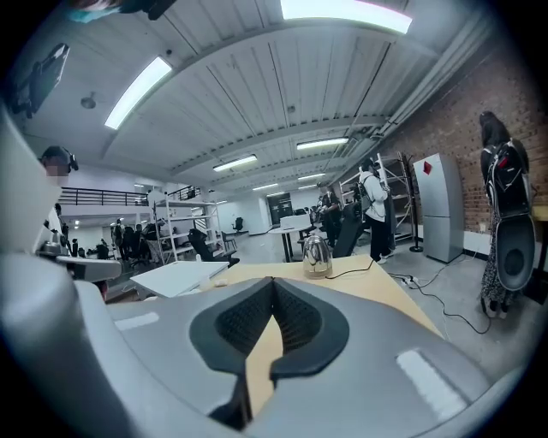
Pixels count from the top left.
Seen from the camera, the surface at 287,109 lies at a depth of 1890 millimetres.
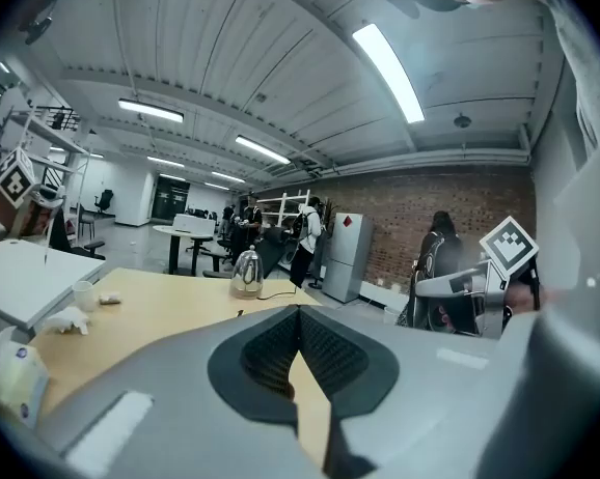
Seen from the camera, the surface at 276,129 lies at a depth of 2444 millimetres.
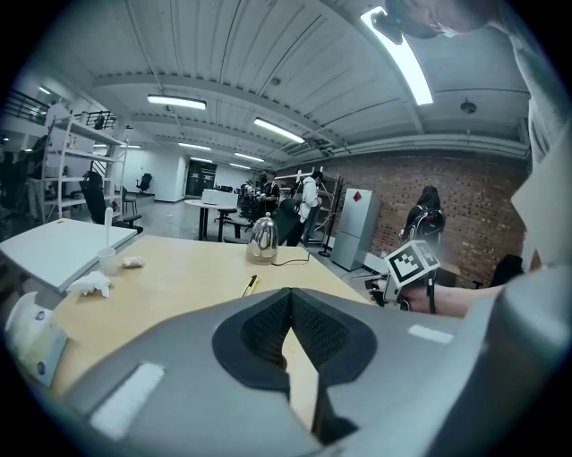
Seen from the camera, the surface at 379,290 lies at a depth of 238 millimetres.
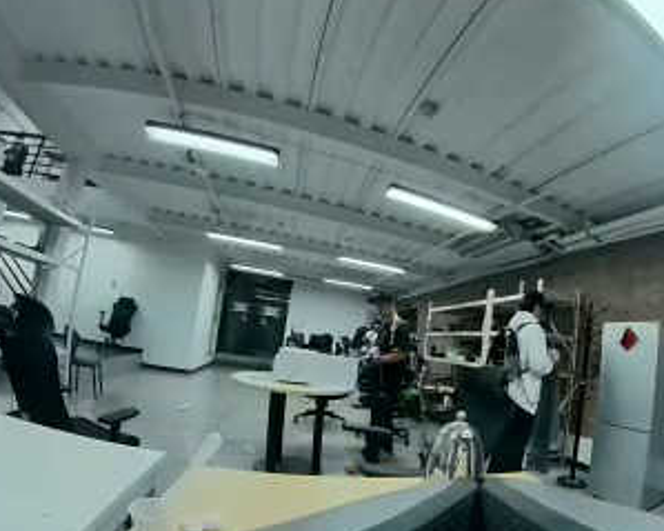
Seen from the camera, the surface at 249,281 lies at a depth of 5961 millimetres.
